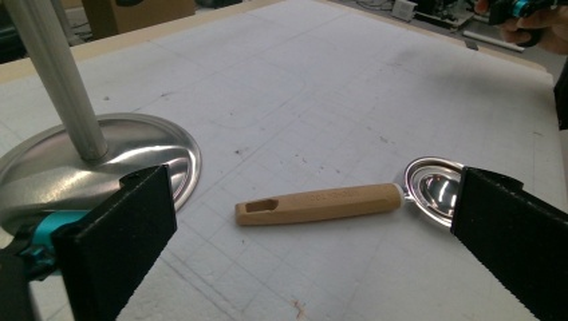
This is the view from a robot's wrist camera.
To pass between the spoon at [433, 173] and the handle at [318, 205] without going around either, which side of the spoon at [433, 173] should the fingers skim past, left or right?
left
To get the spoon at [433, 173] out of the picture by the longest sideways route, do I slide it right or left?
left
